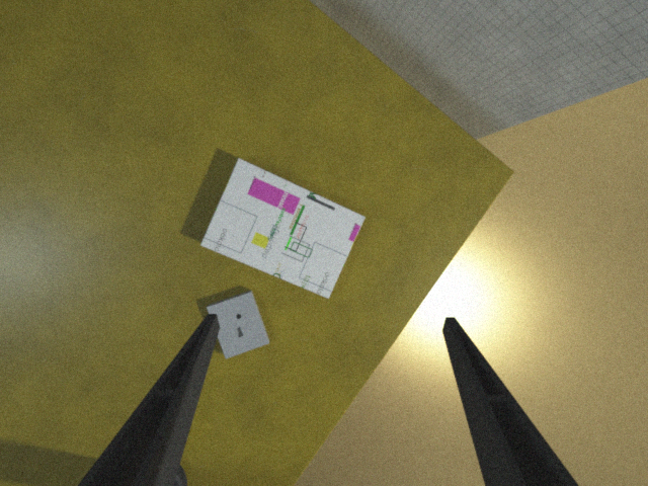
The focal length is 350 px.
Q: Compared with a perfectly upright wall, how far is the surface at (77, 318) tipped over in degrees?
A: 90
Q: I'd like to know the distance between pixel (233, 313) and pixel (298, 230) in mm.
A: 135
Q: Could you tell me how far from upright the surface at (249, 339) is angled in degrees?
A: 90
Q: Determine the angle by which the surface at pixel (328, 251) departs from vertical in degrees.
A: 90
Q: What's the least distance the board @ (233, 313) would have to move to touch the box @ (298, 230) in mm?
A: 32
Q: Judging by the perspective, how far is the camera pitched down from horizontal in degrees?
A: 81
